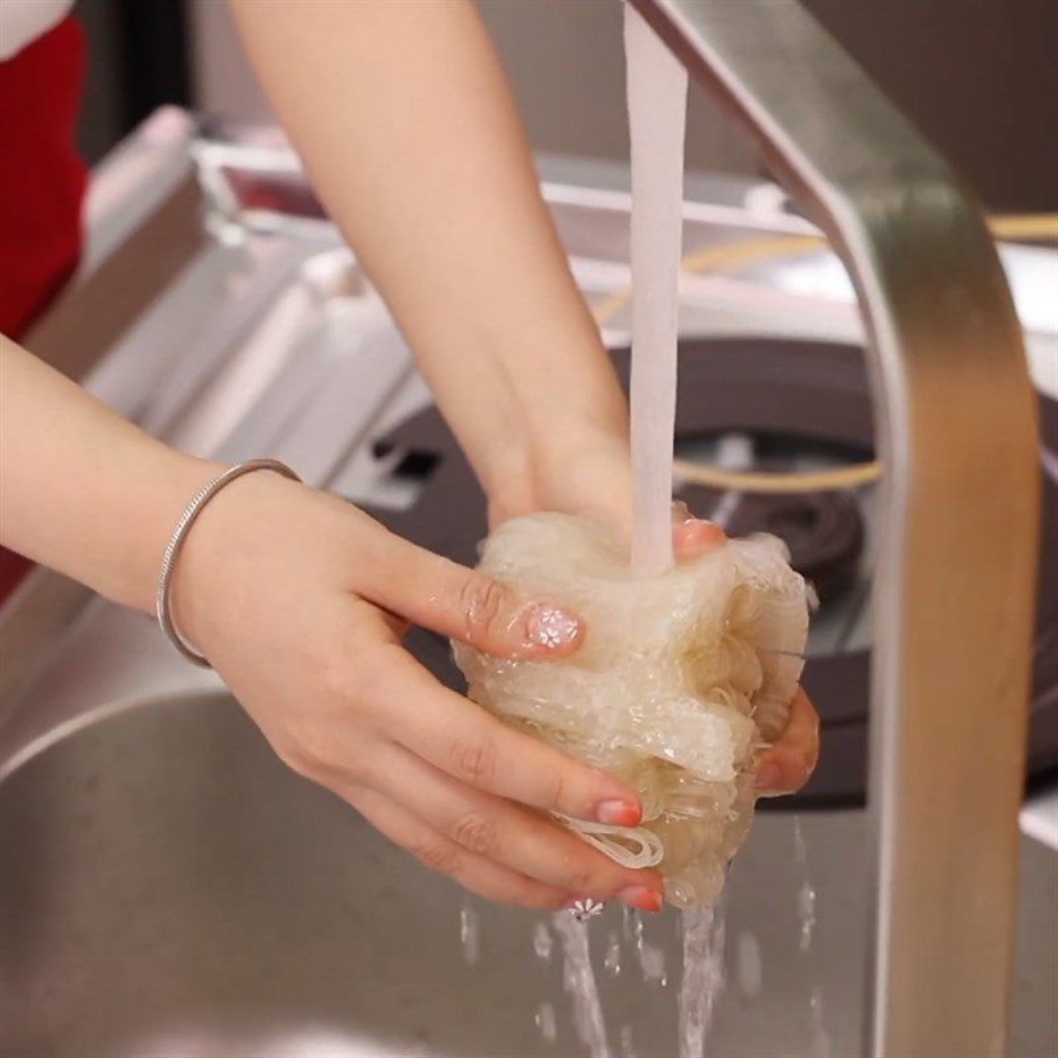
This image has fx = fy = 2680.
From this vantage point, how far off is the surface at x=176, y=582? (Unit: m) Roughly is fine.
The surface at x=176, y=582 sits 0.75m from the camera.

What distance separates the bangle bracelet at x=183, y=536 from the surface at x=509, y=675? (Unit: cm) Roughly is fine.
The Euclidean distance from the bangle bracelet at x=183, y=536 to the surface at x=509, y=675 measures 10cm.

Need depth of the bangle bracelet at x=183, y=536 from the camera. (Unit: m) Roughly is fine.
The z-distance from the camera to the bangle bracelet at x=183, y=536 is 0.74m.

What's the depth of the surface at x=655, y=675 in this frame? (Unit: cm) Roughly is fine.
The surface at x=655, y=675 is at a depth of 70cm.

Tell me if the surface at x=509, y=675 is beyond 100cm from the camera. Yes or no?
no

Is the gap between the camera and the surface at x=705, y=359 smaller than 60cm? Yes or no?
no

